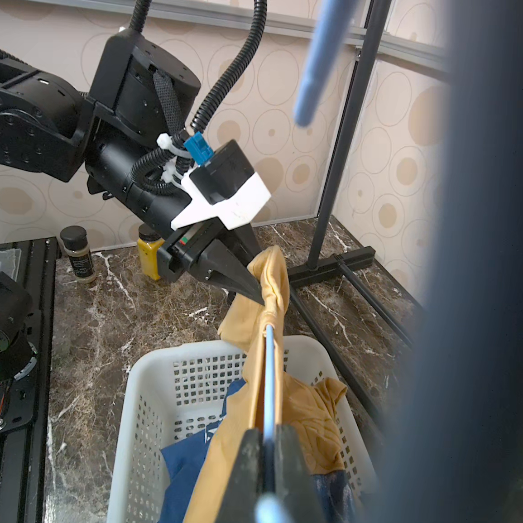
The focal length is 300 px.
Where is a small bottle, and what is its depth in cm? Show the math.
Location: (75, 243)
Opposite edges: (71, 226), (85, 283)
Size in pixels = sqrt((85 - 71)^2 + (283 - 226)^2) = 59 px
Physical size ≈ 11.1 cm
Distance = focal length * physical size / size in pixels = 300 * 11.1 / 59 = 56.4 cm
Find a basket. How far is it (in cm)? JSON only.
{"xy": [181, 379], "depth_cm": 41.8}
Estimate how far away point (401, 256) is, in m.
0.753
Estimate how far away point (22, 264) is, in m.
0.609
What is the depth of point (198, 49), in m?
0.583
